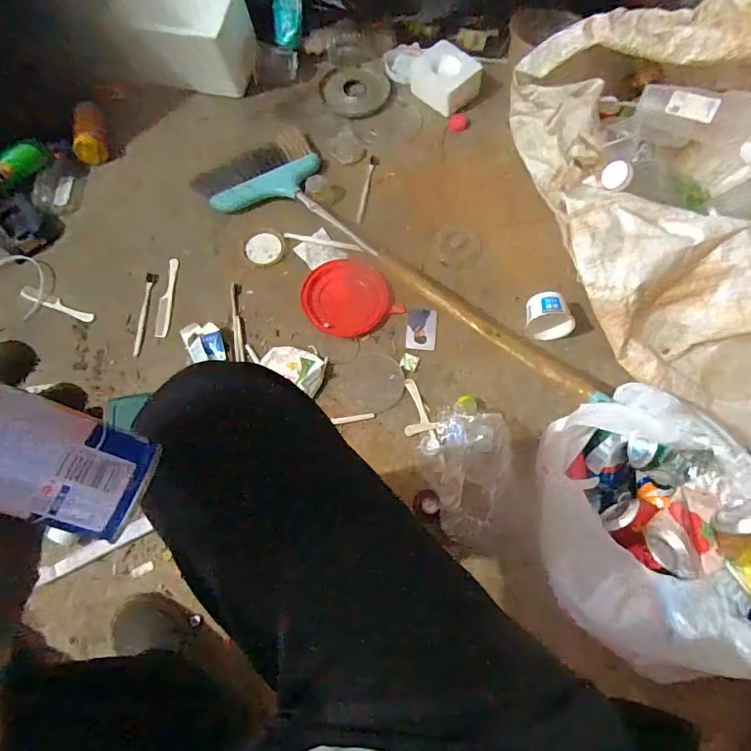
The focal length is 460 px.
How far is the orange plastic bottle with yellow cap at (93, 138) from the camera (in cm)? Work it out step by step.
Opposite edges: (84, 101), (93, 166)
Actual size ≈ 12.6 cm
Apparent size = √((93 − 84)² + (166 − 101)²) = 66 px
Depth = focal length × actual size ÷ apparent size = 460 × 12.6 ÷ 66 = 87.8 cm
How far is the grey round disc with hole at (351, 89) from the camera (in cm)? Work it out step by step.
Opposite edges: (320, 90), (391, 90)
Actual size ≈ 14.9 cm
Apparent size = 391 − 320 = 71 px
Depth = focal length × actual size ÷ apparent size = 460 × 14.9 ÷ 71 = 96.5 cm
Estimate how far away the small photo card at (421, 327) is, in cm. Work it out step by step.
Opposite edges: (421, 308), (421, 351)
Actual size ≈ 7.7 cm
Apparent size = 351 − 308 = 43 px
Depth = focal length × actual size ÷ apparent size = 460 × 7.7 ÷ 43 = 82.4 cm
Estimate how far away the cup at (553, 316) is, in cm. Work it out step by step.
Opposite edges: (550, 291), (550, 340)
Actual size ≈ 8.8 cm
Apparent size = 340 − 291 = 49 px
Depth = focal length × actual size ÷ apparent size = 460 × 8.8 ÷ 49 = 82.6 cm
